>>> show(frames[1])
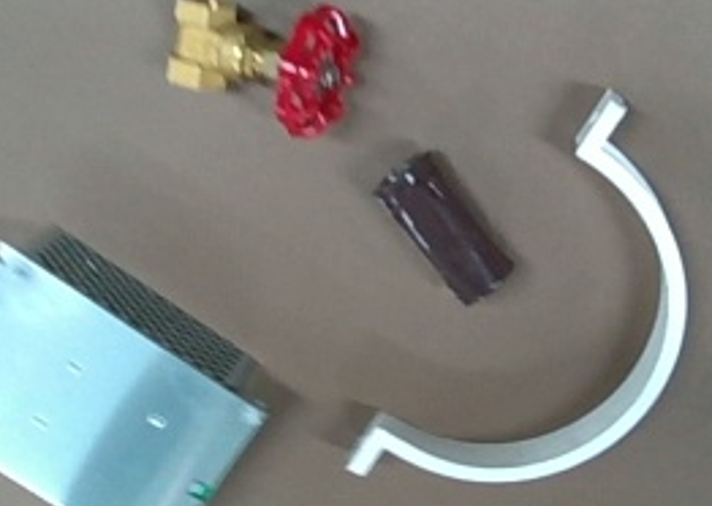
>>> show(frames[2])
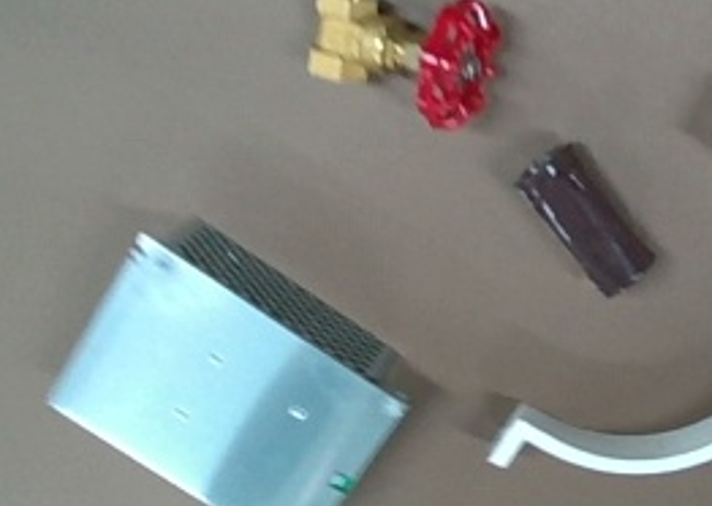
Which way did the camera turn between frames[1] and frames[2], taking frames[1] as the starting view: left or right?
left

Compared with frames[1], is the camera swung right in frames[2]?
no

